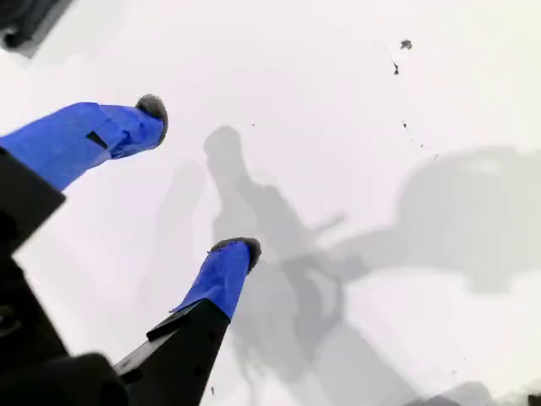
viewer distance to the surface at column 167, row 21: 17.3 cm.
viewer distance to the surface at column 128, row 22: 18.0 cm.
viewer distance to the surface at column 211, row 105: 16.8 cm.
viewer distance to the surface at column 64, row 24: 19.3 cm.
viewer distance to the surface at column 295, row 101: 15.4 cm.
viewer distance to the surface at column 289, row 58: 15.4 cm.
